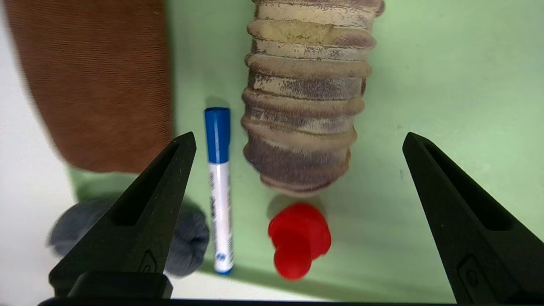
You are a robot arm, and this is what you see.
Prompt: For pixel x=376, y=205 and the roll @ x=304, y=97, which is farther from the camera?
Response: pixel x=376, y=205

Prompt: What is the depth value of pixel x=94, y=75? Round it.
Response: 7 inches

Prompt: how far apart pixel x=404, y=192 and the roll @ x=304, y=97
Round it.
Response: 4 inches

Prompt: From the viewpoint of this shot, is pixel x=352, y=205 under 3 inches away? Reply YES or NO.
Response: NO

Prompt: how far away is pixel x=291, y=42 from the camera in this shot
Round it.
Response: 5 inches

